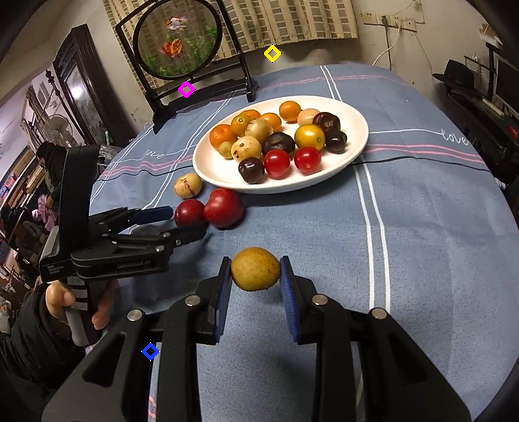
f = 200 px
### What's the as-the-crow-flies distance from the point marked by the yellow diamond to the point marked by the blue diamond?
1.250 m

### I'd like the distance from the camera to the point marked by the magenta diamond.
1.123 m

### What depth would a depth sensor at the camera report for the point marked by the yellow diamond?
0.863 m

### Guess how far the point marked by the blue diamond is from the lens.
0.056 m

